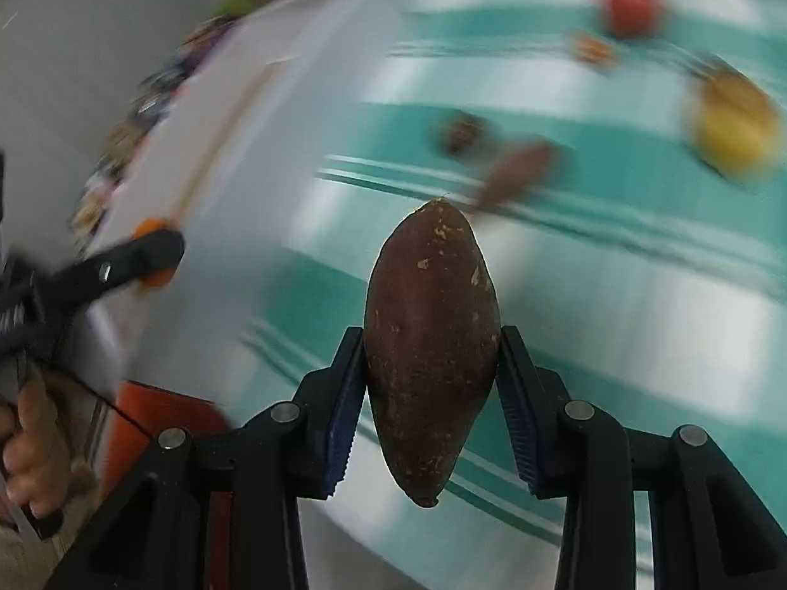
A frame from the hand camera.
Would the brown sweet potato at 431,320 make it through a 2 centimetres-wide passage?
No
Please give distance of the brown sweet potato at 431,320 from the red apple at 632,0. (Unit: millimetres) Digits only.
325
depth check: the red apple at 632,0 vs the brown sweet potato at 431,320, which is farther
red apple
